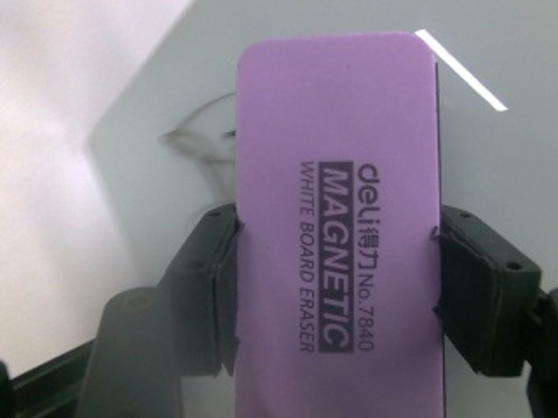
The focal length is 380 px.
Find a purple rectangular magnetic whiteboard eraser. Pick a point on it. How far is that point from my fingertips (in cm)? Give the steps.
Where the fingertips would meet: at (331, 230), depth ≈ 11.2 cm
Purple rectangular magnetic whiteboard eraser: at (340, 337), depth ≈ 7.7 cm
Ahead = object depth − fingertip depth = 7.7 − 11.2 = -3.5 cm
Right of the fingertips ≈ -0.1 cm
Down from the fingertips ≈ 2.0 cm
Total distance = √(ahead² + right² + down²) = √((-3.5)² + (-0.1)² + 2.0²) = 4.0 cm
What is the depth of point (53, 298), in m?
0.15
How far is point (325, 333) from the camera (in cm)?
7.7
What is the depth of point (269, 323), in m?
0.08
